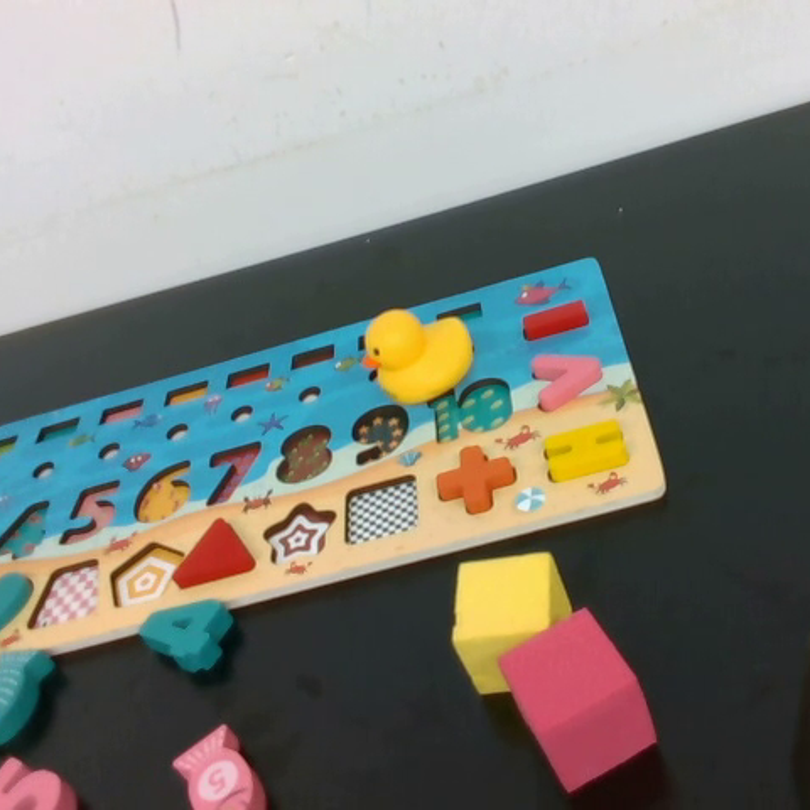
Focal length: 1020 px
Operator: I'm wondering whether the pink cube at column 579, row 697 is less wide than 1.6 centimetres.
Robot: no
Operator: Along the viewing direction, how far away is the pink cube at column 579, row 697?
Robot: Roughly 11.4 inches from the viewpoint.
